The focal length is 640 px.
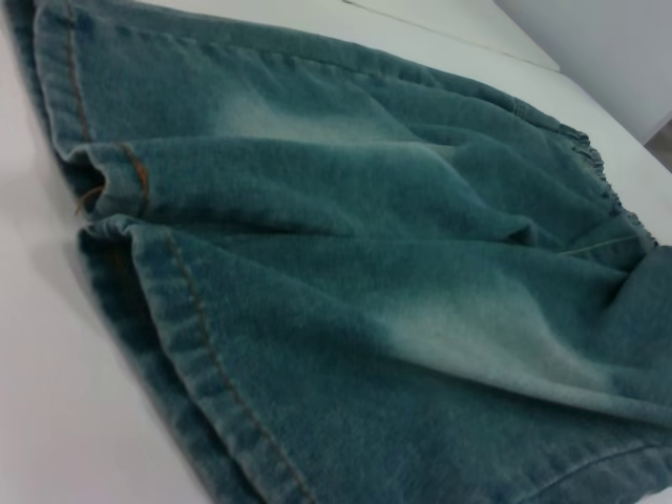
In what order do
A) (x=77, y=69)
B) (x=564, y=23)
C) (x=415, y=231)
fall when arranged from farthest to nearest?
(x=564, y=23) → (x=415, y=231) → (x=77, y=69)

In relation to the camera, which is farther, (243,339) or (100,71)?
(100,71)

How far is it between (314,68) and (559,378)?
0.854ft

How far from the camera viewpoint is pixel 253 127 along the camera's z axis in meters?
0.36

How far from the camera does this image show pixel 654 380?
366 mm

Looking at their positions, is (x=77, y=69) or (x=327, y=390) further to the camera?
(x=77, y=69)

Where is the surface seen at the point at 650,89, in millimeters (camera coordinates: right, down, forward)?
(480, -247, 965)

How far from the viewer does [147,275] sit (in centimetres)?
22.7

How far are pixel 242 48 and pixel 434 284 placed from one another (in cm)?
20.1

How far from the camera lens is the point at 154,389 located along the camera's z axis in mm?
210

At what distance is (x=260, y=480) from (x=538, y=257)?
247mm

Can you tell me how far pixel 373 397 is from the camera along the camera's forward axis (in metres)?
0.25

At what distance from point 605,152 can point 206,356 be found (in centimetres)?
67.4

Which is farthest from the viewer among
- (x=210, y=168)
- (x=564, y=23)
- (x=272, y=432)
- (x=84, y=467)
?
(x=564, y=23)

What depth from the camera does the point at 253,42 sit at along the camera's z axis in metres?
0.42

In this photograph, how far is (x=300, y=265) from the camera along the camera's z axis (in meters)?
0.28

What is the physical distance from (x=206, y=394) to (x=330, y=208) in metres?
0.12

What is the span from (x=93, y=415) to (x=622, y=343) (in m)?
0.32

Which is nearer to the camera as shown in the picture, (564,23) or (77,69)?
(77,69)

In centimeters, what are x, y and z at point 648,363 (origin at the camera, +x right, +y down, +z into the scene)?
(18.6, 6.3, 37.7)

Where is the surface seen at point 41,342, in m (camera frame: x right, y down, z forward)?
(-0.090, 0.028, 0.203)

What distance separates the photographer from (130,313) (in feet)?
0.73

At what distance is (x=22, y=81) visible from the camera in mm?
285
